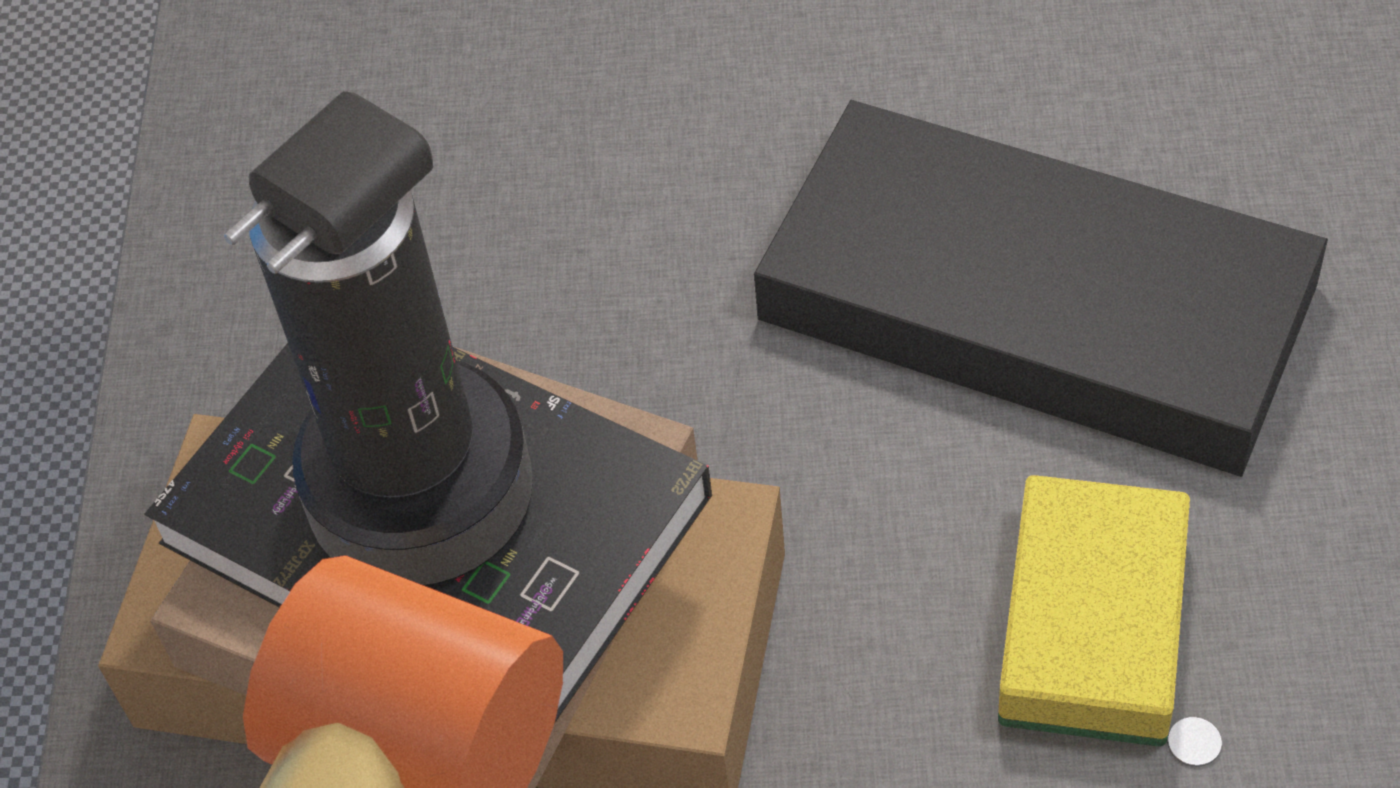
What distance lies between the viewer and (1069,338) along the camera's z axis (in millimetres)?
1005

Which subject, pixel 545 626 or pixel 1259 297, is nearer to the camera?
pixel 545 626

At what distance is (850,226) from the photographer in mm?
1048

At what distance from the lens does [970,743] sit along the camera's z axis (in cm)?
93.8

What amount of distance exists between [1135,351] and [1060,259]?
0.058 metres

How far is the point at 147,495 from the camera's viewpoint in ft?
3.395

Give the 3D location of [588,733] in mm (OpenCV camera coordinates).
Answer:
(-42, 128, 892)

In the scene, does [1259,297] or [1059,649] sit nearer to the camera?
[1059,649]

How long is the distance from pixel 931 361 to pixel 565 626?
25.4cm

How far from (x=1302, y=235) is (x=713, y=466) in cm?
27.5

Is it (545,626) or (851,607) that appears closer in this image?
(545,626)

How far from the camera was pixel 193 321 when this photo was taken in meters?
1.089

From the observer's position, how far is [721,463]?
40.27 inches

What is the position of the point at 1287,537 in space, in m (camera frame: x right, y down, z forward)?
(0.244, 0.060, 0.982)

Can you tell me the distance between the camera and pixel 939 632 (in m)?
0.968

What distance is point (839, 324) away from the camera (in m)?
1.040

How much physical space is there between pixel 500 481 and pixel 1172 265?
33.8 cm
